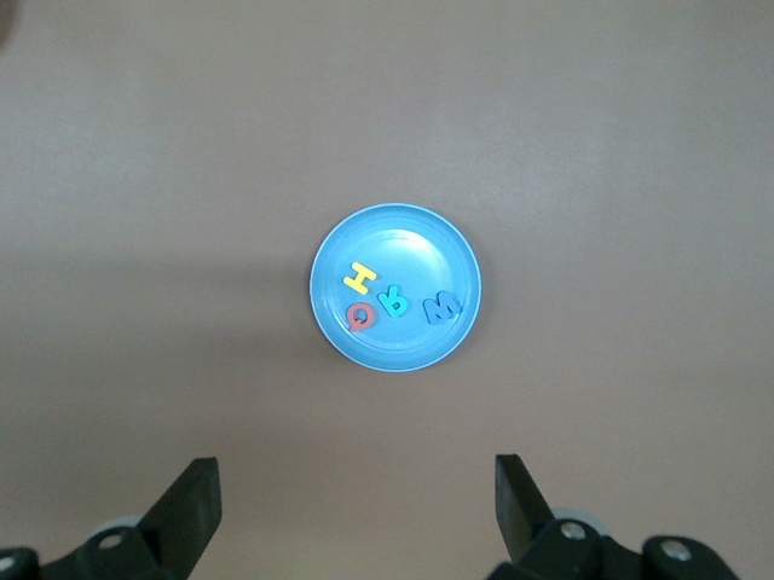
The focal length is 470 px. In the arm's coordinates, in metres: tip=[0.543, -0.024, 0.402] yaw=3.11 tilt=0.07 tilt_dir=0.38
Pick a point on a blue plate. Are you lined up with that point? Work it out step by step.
Blue plate: pixel (396, 277)
Going straight down, the gripper lands at: (398, 293)
Error right in the image ≈ -0.003 m
Error up in the image ≈ 0.019 m
Image right, in the arm's axes = (cos(yaw), sin(yaw)) = (cos(3.11), sin(3.11)) = (-1.000, 0.032)
Image up, in the arm's axes = (-sin(yaw), cos(yaw)) = (-0.032, -1.000)
Move = error right * image right + error up * image up = -0.003 * (-1.000, 0.032) + 0.019 * (-0.032, -1.000) = (0.002, -0.019) m
Goal = tip + move = (0.543, -0.024) + (0.002, -0.019) = (0.545, -0.043) m
Distance to move = sqrt(0.002^2 + (-0.019)^2) = 0.019 m
Lined up (within 0.02 m)? 0.019 < 0.02, so yes
